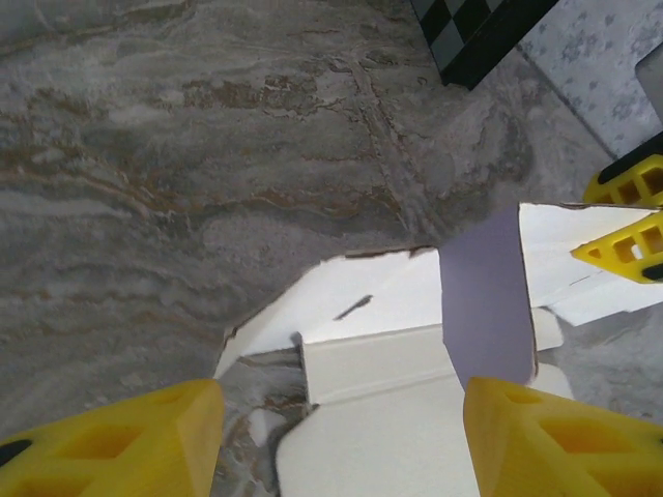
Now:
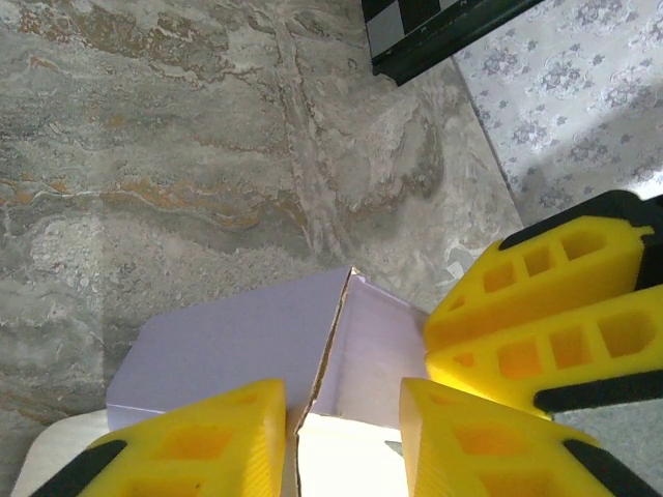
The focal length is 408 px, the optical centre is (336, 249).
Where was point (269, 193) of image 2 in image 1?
[365, 189]
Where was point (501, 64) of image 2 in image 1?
[581, 48]
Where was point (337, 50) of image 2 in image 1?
[406, 72]
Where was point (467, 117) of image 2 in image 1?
[552, 105]
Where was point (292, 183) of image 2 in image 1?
[383, 180]
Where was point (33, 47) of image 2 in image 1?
[192, 114]
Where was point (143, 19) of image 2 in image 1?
[255, 82]
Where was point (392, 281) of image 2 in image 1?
hidden
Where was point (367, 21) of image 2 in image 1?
[430, 44]
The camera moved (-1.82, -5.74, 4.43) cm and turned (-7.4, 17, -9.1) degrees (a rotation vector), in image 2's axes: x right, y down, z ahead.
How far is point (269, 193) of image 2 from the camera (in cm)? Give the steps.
In image 1: (365, 189)
Lens distortion: small
Without the rotation = (365, 189) rotated by (7.4, -17, 9.1) degrees = (256, 128)
Shift in y = 128 - 193 = -65 px
Pixels from centre = 128 - 249 = -121 px
Depth = (focal length * move down - pixels from centre * move ahead) / shift = (408 * (-5.74) - (-121) * 4.43) / (-65) = (-2341.92 - (-536.03)) / (-65) = -1805.89 / (-65) = 27.8 cm
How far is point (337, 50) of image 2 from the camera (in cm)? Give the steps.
In image 1: (406, 72)
Lens distortion: small
Without the rotation = (406, 72) rotated by (7.4, -17, 9.1) degrees = (318, 14)
Shift in y = 14 - 50 = -36 px
Pixels from centre = 14 - 249 = -235 px
Depth = (focal length * move down - pixels from centre * move ahead) / shift = (408 * (-5.74) - (-235) * 4.43) / (-36) = (-2341.92 - (-1041.05)) / (-36) = -1300.87 / (-36) = 36.1 cm
